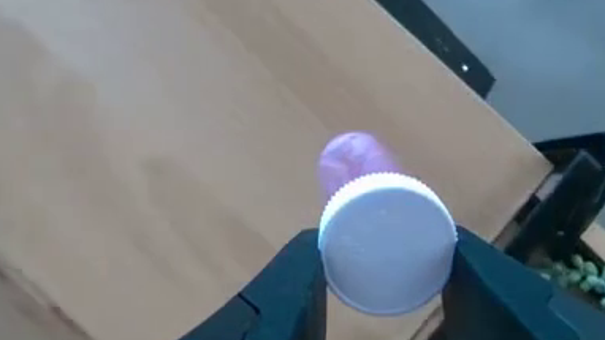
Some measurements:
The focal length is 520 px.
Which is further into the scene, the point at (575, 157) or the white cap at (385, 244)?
The point at (575, 157)
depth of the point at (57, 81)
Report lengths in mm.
232 mm
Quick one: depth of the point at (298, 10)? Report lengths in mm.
236 mm
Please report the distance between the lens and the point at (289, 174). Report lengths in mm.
232 mm
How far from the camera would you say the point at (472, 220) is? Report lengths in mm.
233 mm
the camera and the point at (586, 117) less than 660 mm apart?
Nope
